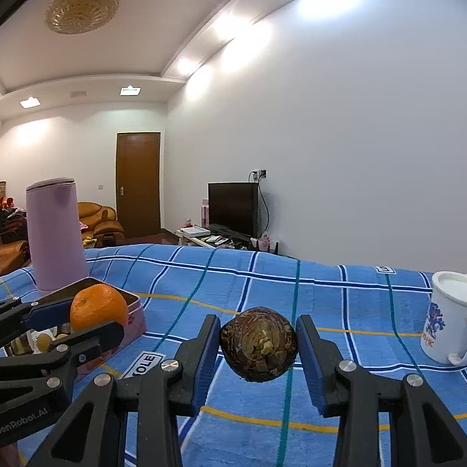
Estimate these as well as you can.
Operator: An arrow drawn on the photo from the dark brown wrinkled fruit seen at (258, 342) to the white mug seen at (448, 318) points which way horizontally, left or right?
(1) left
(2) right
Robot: 2
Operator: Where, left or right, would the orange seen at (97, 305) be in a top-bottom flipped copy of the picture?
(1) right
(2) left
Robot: 2
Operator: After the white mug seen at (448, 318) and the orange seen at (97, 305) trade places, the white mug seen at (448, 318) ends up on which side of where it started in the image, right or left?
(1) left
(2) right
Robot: 1
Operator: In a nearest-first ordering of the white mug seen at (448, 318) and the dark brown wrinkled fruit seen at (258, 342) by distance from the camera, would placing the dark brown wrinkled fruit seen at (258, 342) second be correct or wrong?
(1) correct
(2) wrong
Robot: 2
